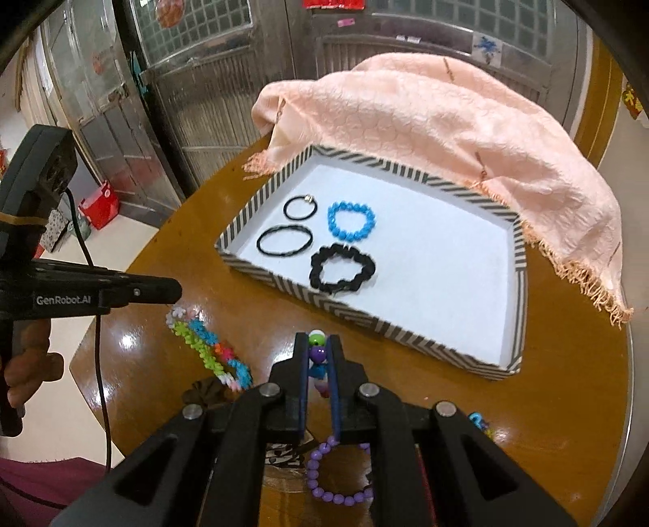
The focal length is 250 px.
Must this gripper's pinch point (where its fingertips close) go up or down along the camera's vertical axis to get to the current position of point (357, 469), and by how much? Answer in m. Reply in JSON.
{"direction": "down", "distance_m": 0.123}

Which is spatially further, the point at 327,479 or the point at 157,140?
the point at 157,140

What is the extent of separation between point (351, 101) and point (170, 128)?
1109mm

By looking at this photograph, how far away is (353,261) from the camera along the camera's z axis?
0.27 metres

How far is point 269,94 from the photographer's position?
353 millimetres

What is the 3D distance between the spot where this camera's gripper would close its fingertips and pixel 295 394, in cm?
5.6

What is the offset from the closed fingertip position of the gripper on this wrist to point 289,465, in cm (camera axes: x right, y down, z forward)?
(-2.0, 11.3, 2.6)

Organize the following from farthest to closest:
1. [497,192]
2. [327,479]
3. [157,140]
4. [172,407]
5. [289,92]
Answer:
[157,140]
[289,92]
[497,192]
[172,407]
[327,479]

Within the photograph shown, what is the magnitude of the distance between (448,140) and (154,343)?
1.646 ft

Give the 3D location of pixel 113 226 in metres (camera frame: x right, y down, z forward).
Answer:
(-1.896, -0.486, 1.752)

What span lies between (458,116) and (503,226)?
19.3cm

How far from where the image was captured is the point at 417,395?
0.619 ft

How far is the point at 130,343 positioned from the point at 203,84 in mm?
974

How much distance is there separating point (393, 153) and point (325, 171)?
0.13 m

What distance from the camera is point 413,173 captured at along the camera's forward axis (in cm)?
30.3

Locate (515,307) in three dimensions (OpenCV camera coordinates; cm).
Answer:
(21.8, 3.2, 20.2)

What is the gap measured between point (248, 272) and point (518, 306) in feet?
0.97

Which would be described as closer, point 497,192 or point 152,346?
point 152,346

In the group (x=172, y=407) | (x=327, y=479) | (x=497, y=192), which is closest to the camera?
(x=327, y=479)

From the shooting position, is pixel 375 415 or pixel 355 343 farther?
pixel 355 343

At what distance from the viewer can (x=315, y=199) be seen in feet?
1.06

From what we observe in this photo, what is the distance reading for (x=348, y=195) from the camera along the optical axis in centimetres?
32.6

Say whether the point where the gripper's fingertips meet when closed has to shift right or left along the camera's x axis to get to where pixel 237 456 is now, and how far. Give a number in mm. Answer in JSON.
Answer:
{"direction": "left", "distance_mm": 19}

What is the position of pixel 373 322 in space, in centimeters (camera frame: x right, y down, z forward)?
(5.0, 3.8, 20.4)

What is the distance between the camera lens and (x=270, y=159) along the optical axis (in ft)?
1.23

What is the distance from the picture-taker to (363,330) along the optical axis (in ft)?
0.75

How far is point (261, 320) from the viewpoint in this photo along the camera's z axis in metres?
0.24
